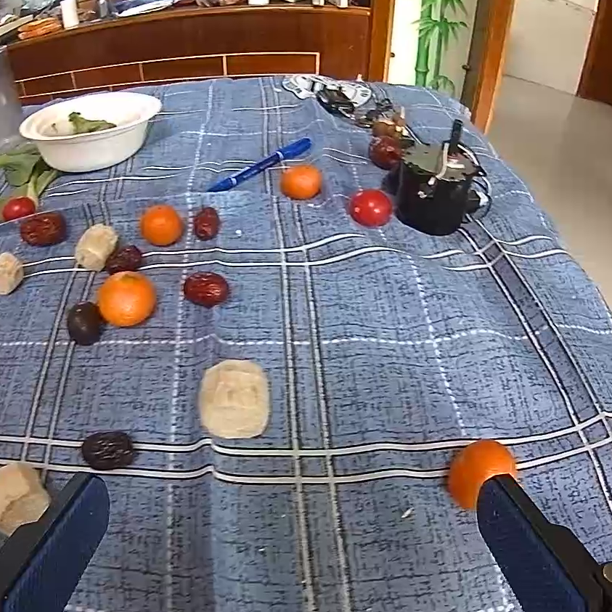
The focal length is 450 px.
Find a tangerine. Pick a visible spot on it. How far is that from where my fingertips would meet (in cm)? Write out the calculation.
Where the fingertips would meet: at (296, 468), depth ≈ 12.9 cm
Tangerine: at (127, 299), depth ≈ 25.2 cm
Ahead = object depth - fingertip depth = 25.2 - 12.9 = 12.3 cm
Right of the fingertips ≈ -9.9 cm
Down from the fingertips ≈ -6.4 cm
Total distance = sqrt(ahead^2 + right^2 + down^2) = sqrt(12.3^2 + (-9.9)^2 + (-6.4)^2) = 17.0 cm
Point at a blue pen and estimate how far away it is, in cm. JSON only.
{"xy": [297, 148], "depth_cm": 41.2}
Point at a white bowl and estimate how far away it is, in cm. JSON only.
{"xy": [67, 152], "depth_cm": 36.1}
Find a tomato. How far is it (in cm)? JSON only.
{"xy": [369, 207], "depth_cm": 32.0}
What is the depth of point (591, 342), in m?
0.244
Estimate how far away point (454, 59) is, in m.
0.874
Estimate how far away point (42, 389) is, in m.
0.236
